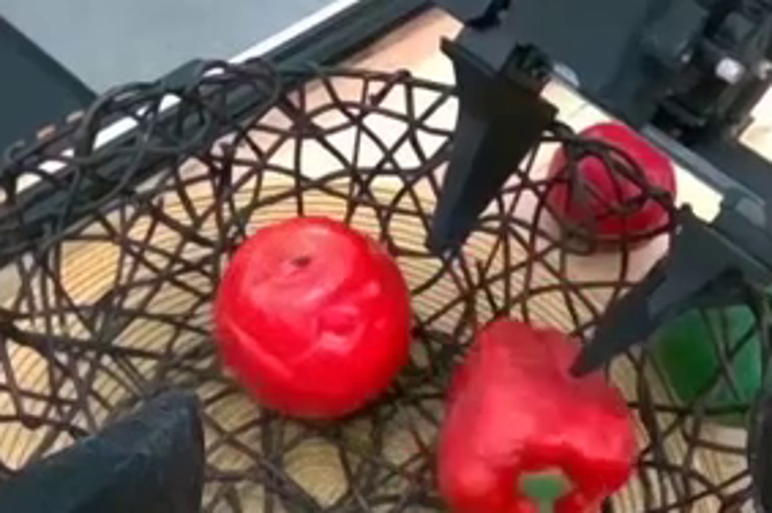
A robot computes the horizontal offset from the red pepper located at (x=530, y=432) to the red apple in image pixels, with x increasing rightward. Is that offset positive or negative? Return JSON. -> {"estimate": "negative"}
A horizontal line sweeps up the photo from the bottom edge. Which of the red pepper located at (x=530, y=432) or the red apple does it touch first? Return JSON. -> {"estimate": "the red pepper"}
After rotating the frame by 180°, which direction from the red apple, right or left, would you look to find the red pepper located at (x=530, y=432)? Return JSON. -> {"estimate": "left"}
